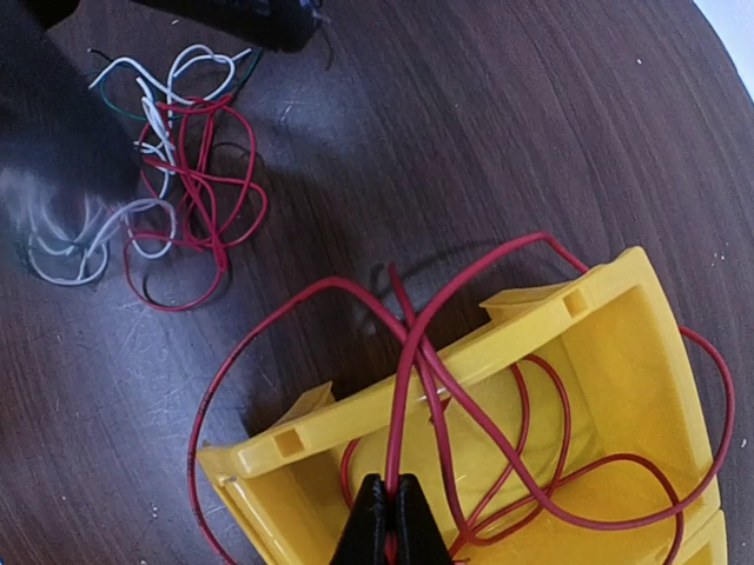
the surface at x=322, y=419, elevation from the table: 7.8 centimetres
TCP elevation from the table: 8.5 centimetres
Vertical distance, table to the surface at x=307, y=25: 9.8 centimetres
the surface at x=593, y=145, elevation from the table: 0.0 centimetres
